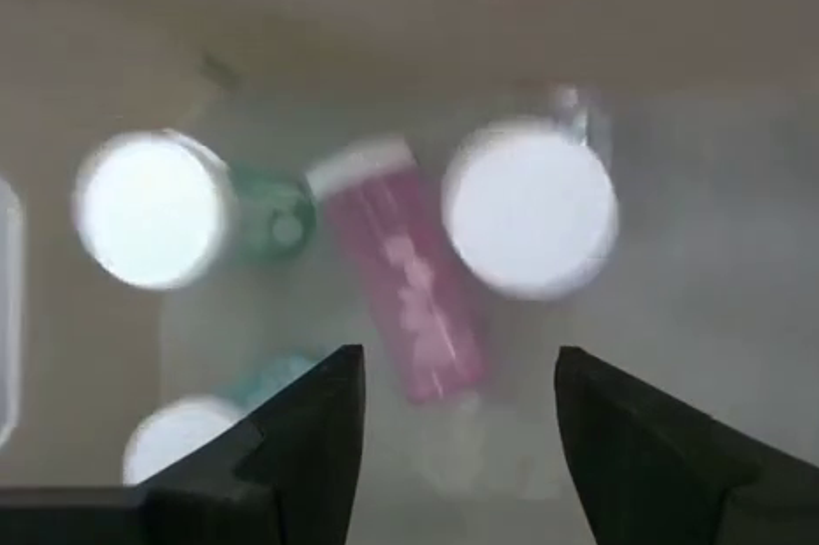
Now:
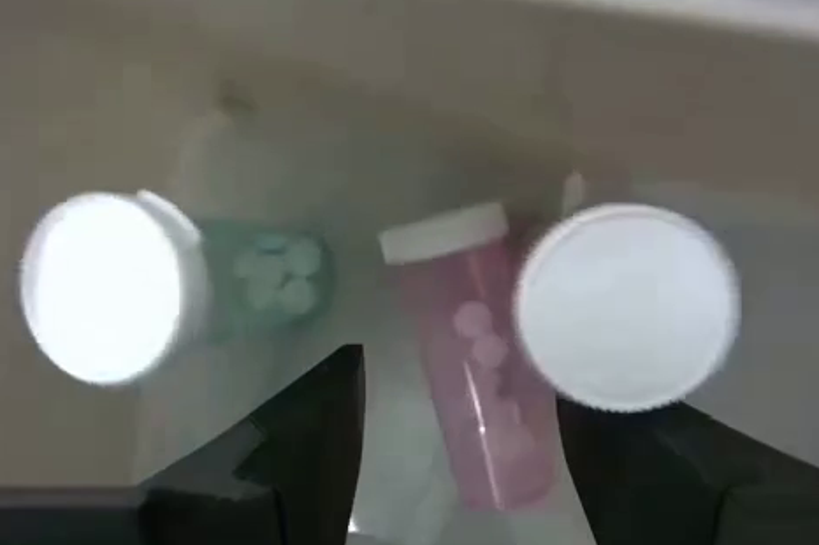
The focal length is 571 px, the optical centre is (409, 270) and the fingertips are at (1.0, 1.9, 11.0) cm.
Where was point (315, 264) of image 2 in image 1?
[296, 201]
